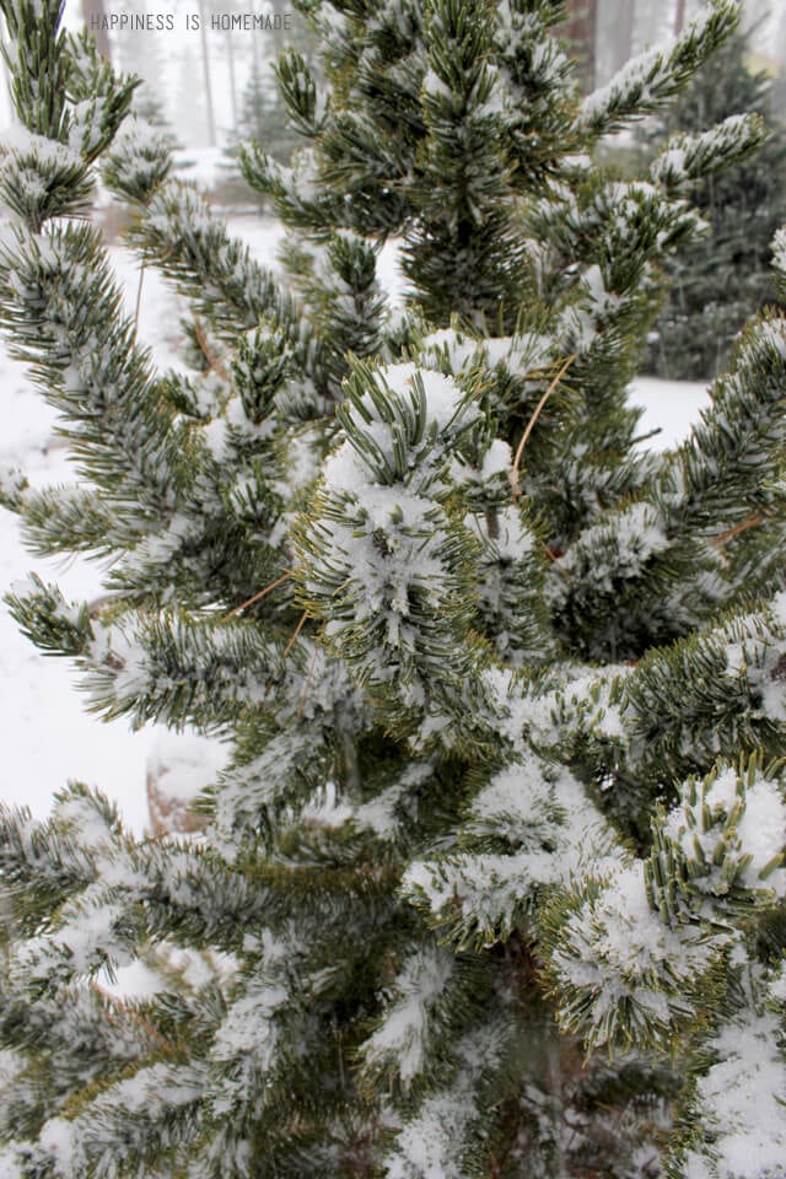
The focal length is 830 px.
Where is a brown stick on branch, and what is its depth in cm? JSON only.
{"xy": [533, 423], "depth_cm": 74.9}
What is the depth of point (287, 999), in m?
0.850
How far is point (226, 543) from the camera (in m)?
0.803
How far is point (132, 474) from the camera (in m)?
0.738
